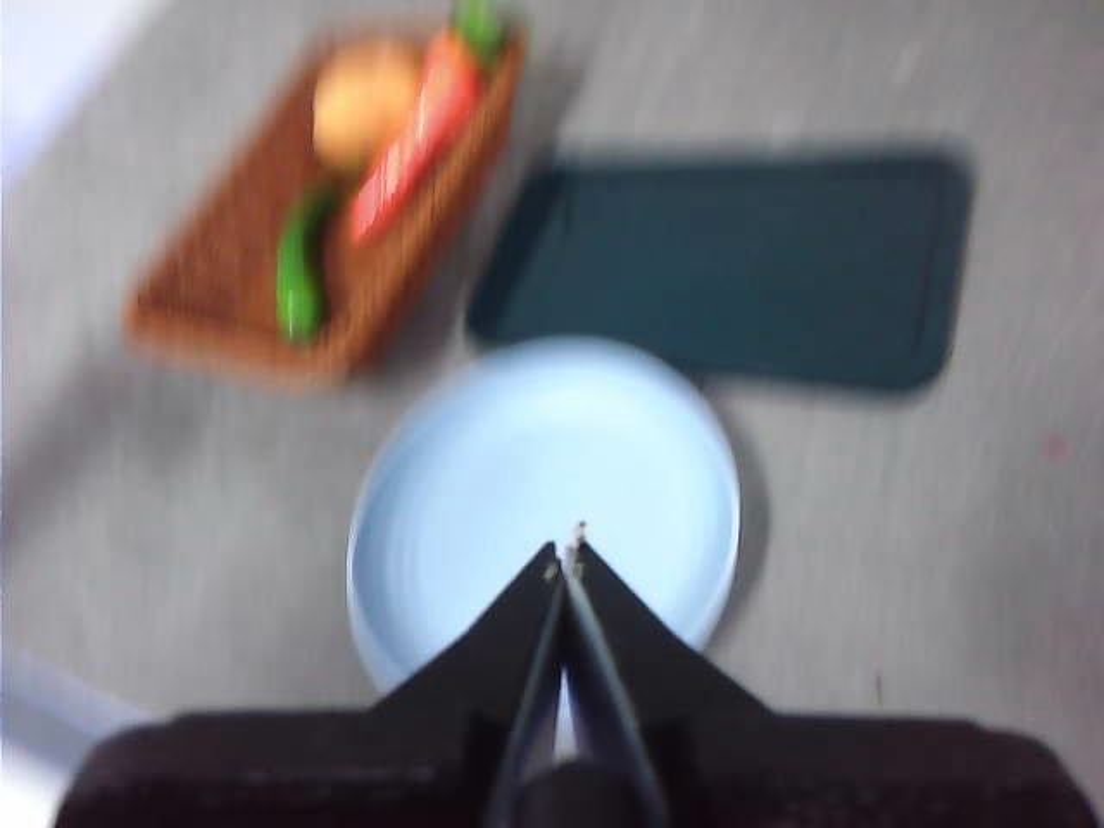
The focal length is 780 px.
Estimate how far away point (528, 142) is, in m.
0.551
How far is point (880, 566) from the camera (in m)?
0.339
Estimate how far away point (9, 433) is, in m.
0.580
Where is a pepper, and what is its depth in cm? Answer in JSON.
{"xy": [306, 266], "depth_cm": 53.0}
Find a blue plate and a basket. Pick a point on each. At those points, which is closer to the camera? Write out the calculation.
Blue plate: pixel (537, 468), depth ≈ 42.1 cm
Basket: pixel (216, 285), depth ≈ 54.7 cm
Comparison: 42.1 < 54.7
Answer: blue plate
